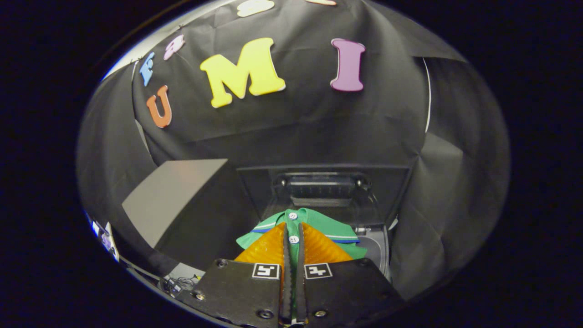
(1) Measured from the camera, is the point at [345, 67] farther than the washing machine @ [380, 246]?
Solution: yep
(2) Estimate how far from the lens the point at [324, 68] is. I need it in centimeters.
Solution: The depth is 44cm.
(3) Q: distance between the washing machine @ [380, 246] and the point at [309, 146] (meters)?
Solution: Around 0.55m.
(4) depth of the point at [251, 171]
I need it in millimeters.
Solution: It's 785mm away.
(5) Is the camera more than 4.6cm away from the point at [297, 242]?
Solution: yep
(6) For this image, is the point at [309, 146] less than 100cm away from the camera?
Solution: yep
